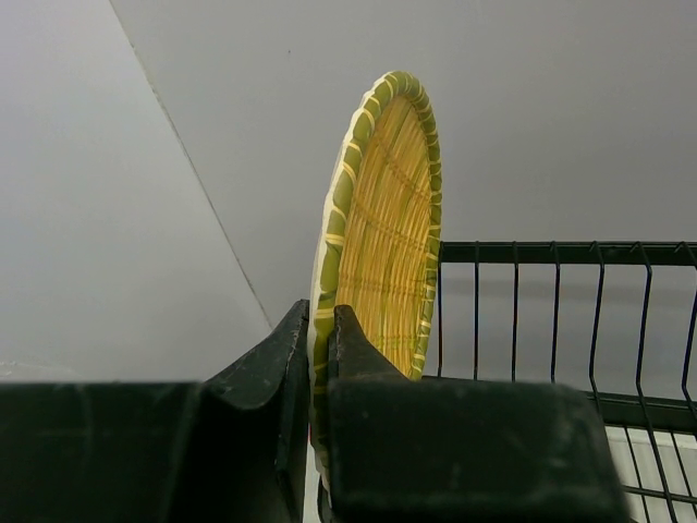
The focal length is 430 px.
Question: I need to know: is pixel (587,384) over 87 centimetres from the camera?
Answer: Nope

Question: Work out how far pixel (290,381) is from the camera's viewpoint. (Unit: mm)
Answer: About 93 millimetres from the camera.

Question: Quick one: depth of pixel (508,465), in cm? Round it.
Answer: I'd say 3 centimetres.

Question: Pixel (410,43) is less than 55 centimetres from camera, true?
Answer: Yep

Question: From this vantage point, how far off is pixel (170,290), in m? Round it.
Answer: I'd estimate 0.32 metres.

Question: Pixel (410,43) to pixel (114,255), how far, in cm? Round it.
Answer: Straight line: 22 centimetres.

